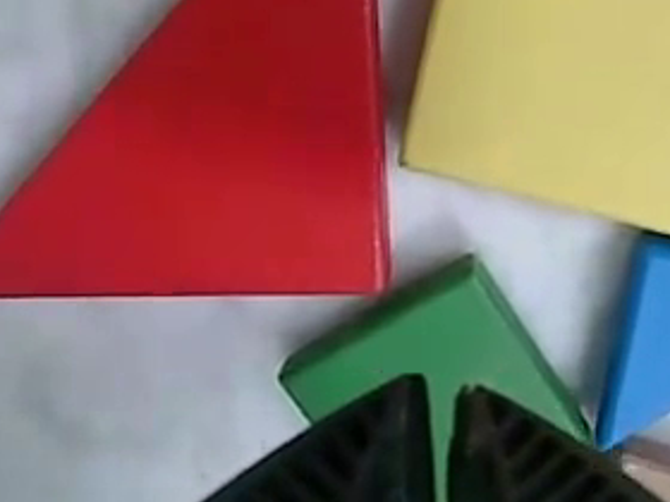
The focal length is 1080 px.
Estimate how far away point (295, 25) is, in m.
0.14
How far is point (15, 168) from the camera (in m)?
0.16
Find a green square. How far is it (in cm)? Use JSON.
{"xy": [451, 331], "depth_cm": 15.9}
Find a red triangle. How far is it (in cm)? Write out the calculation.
Location: (223, 168)
Opposite edges: (145, 45), (387, 251)
Span in pixels = √((387 - 145)² + (251 - 45)²) = 318 px
Real span ≈ 4.3 cm
Distance from the camera = focal length · real span / span in pixels = 1080 · 4.3 / 318 = 14.6 cm
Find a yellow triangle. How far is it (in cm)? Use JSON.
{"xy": [589, 84], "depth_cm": 14.7}
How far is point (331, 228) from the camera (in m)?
0.15
